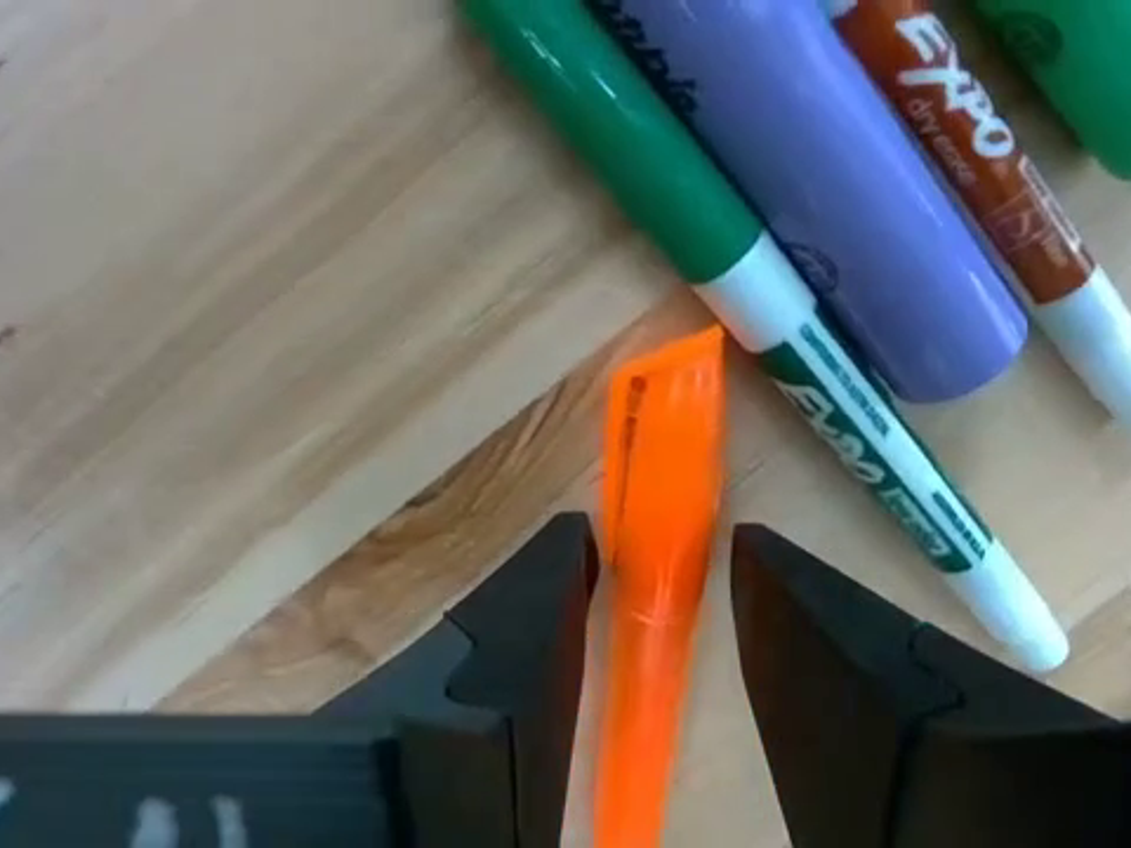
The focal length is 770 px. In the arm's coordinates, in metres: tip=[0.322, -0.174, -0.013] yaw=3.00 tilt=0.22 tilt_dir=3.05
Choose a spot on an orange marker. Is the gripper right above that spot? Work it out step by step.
Orange marker: at (663, 425)
Where the gripper would land: (669, 565)
Gap right in the image ≈ -0.007 m
Gap up in the image ≈ 0.028 m
Image right, in the arm's axes = (cos(yaw), sin(yaw)) = (cos(3.00), sin(3.00)) = (-0.990, 0.141)
Image up, in the arm's axes = (-sin(yaw), cos(yaw)) = (-0.141, -0.990)
Move = gap right · image right + gap up · image up = -0.007 · (-0.990, 0.141) + 0.028 · (-0.141, -0.990) = (0.003, -0.029) m
Goal = tip + move = (0.322, -0.174) + (0.003, -0.029) = (0.325, -0.203) m
Distance to move = √(0.003² + (-0.029)²) = 0.029 m
Lined up (within 0.02 m)? 0.029 ≥ 0.02, so no
